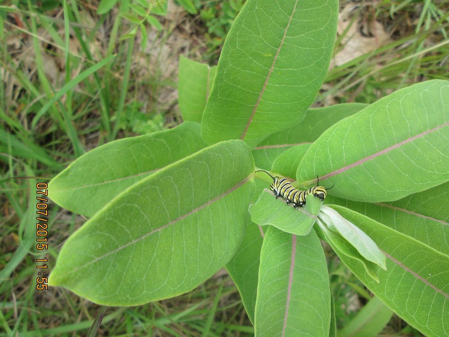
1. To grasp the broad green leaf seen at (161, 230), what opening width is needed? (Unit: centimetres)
That'd be about 6.7 cm.
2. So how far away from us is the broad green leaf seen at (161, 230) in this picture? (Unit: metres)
Close to 0.235 m.
